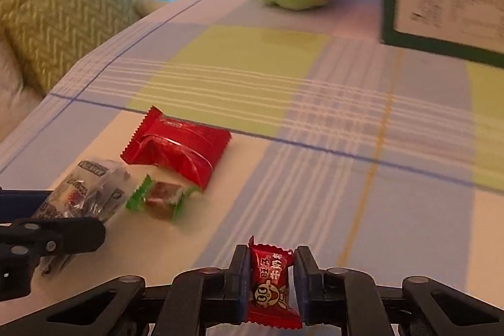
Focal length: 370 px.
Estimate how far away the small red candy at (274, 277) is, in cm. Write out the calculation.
Real size ≈ 3.0 cm
Opposite edges: (274, 327), (275, 245)
Apparent size = √((275 - 274)² + (327 - 245)²) = 82 px
Depth = focal length × real size / apparent size = 370 × 3.0 / 82 = 13.5 cm
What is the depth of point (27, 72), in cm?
90.5
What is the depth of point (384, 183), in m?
0.23
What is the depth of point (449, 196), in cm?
21.5
